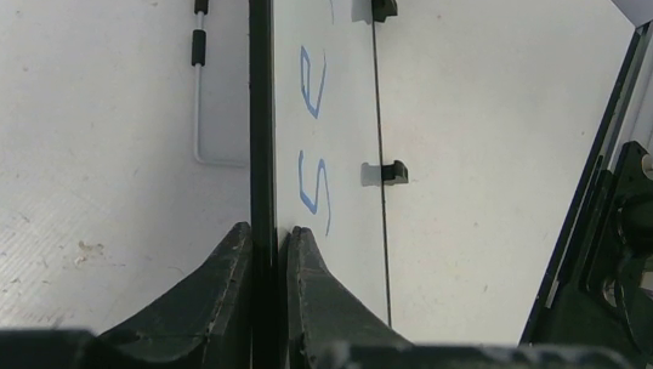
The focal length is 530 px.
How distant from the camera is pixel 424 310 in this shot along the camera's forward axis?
1.459ft

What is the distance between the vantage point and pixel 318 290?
0.10 meters

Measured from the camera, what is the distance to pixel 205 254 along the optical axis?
14.40 inches

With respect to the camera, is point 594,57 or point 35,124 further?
point 594,57

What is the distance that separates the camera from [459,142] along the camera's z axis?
496 mm

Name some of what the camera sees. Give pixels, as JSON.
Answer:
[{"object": "wire stand", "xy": [199, 47]}]

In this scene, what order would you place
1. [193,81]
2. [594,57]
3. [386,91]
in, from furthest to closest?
1. [594,57]
2. [386,91]
3. [193,81]

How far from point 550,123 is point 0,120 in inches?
19.82

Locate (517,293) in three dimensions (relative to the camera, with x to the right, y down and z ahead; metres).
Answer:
(0.176, 0.101, 0.499)

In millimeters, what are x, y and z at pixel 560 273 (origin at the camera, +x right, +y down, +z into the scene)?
(228, 87, 530)

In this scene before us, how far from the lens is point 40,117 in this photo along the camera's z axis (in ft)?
1.08

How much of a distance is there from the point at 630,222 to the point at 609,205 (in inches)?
1.02

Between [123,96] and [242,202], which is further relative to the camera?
[242,202]

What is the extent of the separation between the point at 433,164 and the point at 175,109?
23.3 centimetres

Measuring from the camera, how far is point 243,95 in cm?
40.0

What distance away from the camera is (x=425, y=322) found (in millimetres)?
443

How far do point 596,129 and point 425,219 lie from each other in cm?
26.8

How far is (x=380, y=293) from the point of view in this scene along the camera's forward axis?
417mm
